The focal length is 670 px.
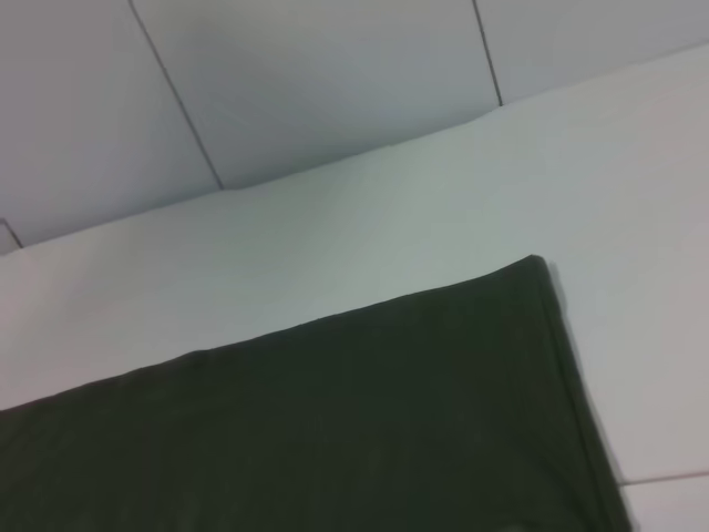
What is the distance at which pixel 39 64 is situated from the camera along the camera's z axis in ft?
2.959

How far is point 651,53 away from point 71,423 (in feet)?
2.311

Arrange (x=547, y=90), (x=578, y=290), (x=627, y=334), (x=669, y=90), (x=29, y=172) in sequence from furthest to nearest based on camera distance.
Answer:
(x=29, y=172)
(x=547, y=90)
(x=669, y=90)
(x=578, y=290)
(x=627, y=334)

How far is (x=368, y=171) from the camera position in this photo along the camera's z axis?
0.808 m

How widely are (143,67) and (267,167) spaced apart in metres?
0.201

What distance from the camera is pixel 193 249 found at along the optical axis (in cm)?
78.3

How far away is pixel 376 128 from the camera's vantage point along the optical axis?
0.854 metres

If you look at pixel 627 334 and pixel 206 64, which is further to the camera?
pixel 206 64

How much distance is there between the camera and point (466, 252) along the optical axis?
1.800 feet

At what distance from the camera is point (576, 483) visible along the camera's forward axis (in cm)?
31.6

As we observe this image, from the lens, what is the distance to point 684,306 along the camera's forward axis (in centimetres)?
40.1

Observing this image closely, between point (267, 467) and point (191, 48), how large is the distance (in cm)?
61.5

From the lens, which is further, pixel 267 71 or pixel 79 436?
pixel 267 71

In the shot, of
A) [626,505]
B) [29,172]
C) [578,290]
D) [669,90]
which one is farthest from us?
[29,172]

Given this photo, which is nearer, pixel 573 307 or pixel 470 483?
pixel 470 483

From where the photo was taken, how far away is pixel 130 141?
3.073 feet

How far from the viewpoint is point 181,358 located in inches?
22.03

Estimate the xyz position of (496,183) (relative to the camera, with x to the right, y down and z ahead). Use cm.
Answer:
(13.1, -8.2, 64.4)

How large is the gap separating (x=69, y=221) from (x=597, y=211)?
808 millimetres

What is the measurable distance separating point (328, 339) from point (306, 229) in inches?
9.22

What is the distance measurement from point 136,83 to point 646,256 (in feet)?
2.268

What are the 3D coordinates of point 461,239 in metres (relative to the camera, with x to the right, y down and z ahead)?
(0.086, -0.025, 0.569)

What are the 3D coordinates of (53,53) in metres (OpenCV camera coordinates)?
(-0.402, -0.283, 0.890)
